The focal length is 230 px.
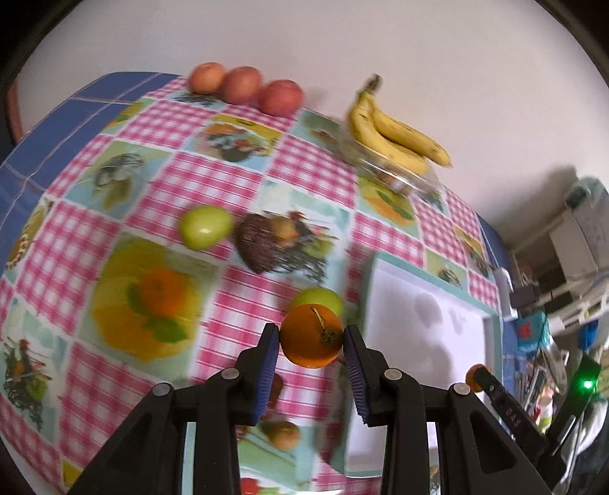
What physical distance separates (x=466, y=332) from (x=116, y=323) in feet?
1.458

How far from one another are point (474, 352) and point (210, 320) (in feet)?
1.237

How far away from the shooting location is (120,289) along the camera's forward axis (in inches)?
6.32

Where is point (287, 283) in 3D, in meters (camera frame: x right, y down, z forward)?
(-0.021, 0.015, 0.228)

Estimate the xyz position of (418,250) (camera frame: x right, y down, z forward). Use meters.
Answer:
(0.161, -0.025, 0.317)

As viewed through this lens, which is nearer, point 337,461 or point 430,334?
point 337,461

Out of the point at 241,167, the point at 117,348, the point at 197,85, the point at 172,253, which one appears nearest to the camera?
the point at 117,348

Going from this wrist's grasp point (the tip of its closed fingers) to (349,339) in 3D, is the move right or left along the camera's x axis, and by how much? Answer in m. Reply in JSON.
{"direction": "right", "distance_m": 0.019}

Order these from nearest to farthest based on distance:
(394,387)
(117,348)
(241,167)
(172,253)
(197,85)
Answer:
(394,387) < (117,348) < (172,253) < (241,167) < (197,85)

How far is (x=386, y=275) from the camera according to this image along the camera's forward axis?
0.907 ft

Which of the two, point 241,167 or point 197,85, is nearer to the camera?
point 241,167

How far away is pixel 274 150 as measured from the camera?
29.9 centimetres

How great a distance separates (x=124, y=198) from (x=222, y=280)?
0.155 m

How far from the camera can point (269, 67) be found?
335 mm

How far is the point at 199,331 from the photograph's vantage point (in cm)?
17.8

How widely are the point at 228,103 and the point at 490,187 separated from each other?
2.089 feet

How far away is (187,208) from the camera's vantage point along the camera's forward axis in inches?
8.61

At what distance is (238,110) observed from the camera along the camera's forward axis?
1.072 ft

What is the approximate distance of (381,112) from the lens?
30.1 cm

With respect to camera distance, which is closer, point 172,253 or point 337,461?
point 337,461

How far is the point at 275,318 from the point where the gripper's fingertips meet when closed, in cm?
8.5

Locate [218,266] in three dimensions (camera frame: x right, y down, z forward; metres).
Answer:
(-0.084, -0.001, 0.209)

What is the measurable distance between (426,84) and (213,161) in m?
0.414

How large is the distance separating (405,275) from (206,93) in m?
0.459

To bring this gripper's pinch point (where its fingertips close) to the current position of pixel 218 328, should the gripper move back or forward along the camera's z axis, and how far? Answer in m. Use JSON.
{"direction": "forward", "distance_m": 0.055}

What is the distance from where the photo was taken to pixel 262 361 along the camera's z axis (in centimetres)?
8.0

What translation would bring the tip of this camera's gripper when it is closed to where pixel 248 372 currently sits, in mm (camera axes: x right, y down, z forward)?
(-21, 2, -57)
